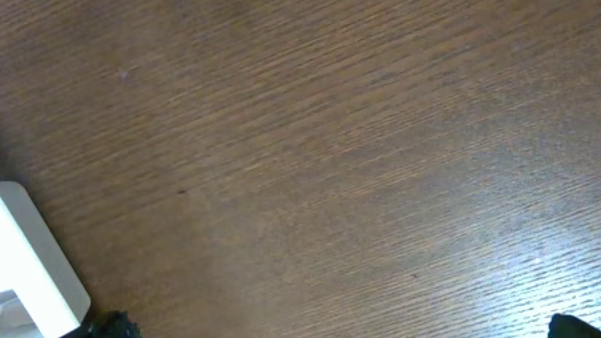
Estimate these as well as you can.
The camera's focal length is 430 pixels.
real distance the spot at pixel (548, 280) to the spot at pixel (282, 127): 17 cm.
distance from camera to the spot at pixel (3, 294): 25 cm.
the spot at pixel (335, 213) / the spot at pixel (390, 325) distance: 7 cm.
depth to the spot at pixel (229, 80): 22 cm.
lens-to-spot at pixel (335, 213) distance: 23 cm.
lens-to-spot at pixel (282, 127) distance: 22 cm.
point-to-point distance the spot at pixel (229, 80)–the spot at pixel (480, 81): 12 cm.
